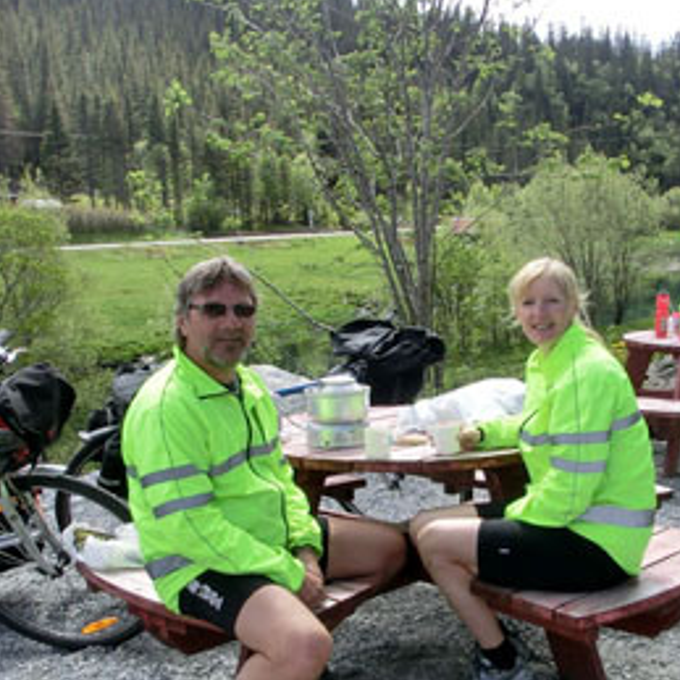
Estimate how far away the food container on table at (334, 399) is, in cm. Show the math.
Opposite edges: (307, 399), (369, 399)
Actual size ≈ 25.1 cm
Size in pixels = 369 - 307 = 62 px
Focal length ≈ 990 px
Depth = focal length * actual size / size in pixels = 990 * 25.1 / 62 = 400.8 cm
